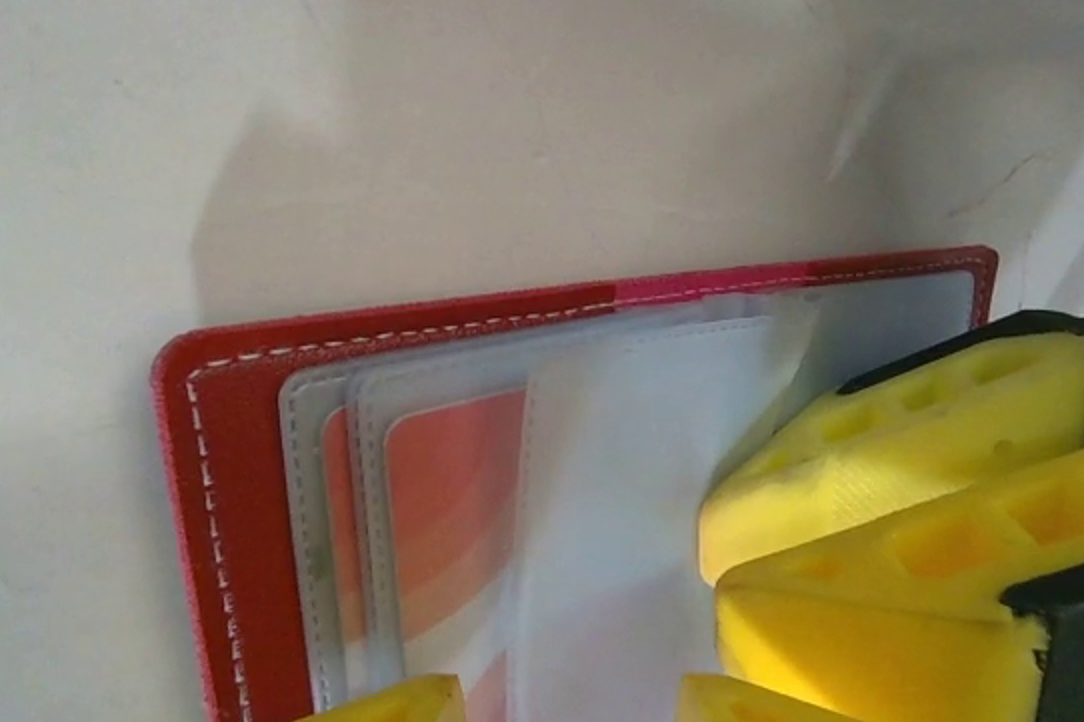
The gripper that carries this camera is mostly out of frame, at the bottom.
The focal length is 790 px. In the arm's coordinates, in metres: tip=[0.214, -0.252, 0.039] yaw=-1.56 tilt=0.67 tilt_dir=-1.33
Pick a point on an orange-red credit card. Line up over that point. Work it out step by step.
Orange-red credit card: at (447, 513)
Going straight down, the gripper lands at: (477, 636)
Error right in the image ≈ -0.004 m
Error up in the image ≈ 0.020 m
Image right, in the arm's axes = (cos(yaw), sin(yaw)) = (cos(-1.56), sin(-1.56)) = (0.011, -1.000)
Image up, in the arm's axes = (-sin(yaw), cos(yaw)) = (1.000, 0.011)
Move = error right · image right + error up · image up = -0.004 · (0.011, -1.000) + 0.020 · (1.000, 0.011) = (0.020, 0.004) m
New position = tip + move = (0.214, -0.252) + (0.020, 0.004) = (0.234, -0.248) m
Length of the move = √(0.020² + 0.004²) = 0.02040 m
Lined up before moving (within 0.02 m)? 0.02040 ≥ 0.02, so no
